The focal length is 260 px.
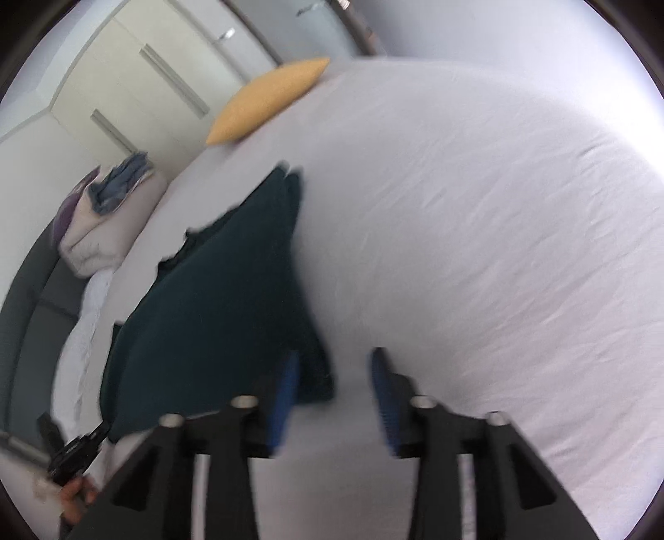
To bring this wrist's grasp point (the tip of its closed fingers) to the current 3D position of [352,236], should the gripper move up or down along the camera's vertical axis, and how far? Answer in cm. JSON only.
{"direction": "up", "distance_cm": 7.4}

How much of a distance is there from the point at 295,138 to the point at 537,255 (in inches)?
15.68

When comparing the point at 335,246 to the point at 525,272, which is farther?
the point at 335,246

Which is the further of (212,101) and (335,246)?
(212,101)

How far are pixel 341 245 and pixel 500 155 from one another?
14.4 centimetres

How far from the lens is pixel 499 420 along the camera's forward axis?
0.065 m

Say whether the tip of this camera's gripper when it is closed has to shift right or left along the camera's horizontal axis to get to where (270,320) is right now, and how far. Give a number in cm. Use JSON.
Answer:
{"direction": "left", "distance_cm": 4.6}

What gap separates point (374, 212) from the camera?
18.0 cm

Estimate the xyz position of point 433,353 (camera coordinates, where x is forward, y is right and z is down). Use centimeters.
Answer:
(11.5, 4.8, 3.1)

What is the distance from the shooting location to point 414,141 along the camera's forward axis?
199mm

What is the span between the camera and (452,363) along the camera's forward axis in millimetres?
109

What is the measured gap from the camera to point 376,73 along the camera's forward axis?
16.26 inches

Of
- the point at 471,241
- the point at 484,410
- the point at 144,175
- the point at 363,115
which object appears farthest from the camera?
the point at 144,175

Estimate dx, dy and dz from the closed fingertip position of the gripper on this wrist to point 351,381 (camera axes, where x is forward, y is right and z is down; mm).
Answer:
(3, 8, 13)

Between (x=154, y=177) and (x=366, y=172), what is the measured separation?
1624 millimetres

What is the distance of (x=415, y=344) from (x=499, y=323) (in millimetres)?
44

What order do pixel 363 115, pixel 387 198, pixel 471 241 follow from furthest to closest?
pixel 363 115, pixel 387 198, pixel 471 241

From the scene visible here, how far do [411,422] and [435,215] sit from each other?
0.408 feet

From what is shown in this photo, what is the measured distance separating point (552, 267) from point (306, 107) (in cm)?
58.4

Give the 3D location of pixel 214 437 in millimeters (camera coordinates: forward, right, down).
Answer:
(62, -36, 44)

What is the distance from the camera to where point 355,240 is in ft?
0.580

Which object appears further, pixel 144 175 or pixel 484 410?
pixel 144 175

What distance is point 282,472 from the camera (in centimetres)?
12.3

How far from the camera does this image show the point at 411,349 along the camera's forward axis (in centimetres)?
12.2

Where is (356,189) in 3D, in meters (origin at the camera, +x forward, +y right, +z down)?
(0.205, 0.018, -0.084)

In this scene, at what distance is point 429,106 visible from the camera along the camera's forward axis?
0.733ft

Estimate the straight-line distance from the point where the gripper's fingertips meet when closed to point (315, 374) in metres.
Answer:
0.022
